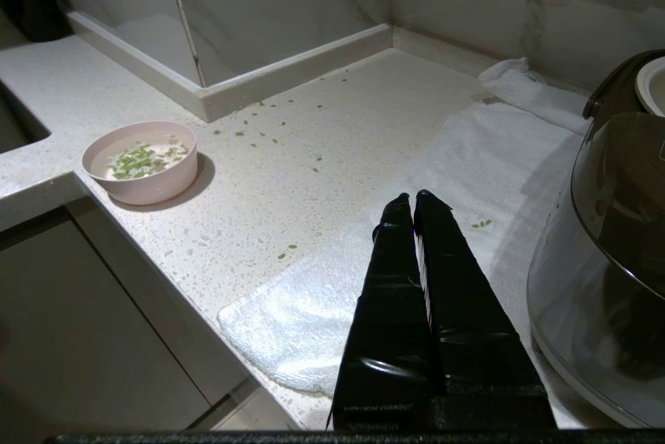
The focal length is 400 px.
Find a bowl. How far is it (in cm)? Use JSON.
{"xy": [150, 136], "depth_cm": 49.5}
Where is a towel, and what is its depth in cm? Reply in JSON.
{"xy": [495, 162], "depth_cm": 51.5}
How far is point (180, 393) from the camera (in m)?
0.88
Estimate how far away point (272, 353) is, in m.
0.32
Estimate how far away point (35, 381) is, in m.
0.61
